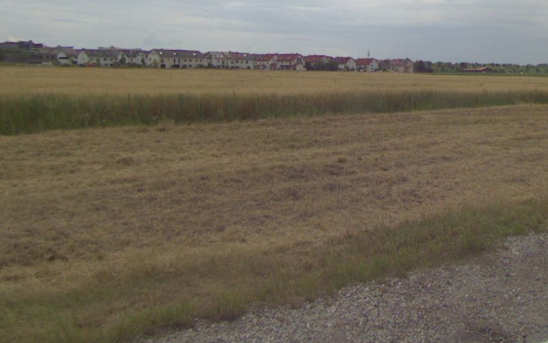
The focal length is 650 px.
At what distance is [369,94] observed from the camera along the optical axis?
27.6 metres

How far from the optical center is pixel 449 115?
24.7m

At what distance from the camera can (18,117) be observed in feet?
56.8

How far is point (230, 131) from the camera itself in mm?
17189

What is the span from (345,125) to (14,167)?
1065 centimetres

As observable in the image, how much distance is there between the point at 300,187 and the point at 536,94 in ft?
112

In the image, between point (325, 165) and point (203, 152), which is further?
point (203, 152)

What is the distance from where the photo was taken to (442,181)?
387 inches

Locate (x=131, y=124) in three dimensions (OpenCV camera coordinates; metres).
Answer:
(-3.72, -1.23, 17.77)

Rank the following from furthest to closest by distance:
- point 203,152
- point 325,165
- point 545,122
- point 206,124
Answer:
point 545,122, point 206,124, point 203,152, point 325,165

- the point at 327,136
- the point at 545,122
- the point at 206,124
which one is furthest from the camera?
the point at 545,122

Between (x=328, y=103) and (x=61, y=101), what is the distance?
1068 centimetres

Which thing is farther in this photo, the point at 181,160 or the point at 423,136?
the point at 423,136

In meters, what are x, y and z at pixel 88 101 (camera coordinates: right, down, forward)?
(-5.18, -1.94, 18.95)

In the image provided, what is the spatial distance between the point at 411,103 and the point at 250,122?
37.6 ft

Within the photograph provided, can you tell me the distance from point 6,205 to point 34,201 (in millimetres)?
348

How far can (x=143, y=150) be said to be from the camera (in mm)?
13186

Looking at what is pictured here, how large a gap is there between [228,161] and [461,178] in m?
4.29

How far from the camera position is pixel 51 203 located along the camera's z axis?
825 centimetres

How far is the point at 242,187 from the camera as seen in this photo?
9.20m

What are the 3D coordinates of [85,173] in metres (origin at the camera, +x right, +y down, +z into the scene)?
(-2.99, 0.00, 10.92)

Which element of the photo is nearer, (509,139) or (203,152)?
(203,152)

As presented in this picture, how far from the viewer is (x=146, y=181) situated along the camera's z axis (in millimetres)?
9812
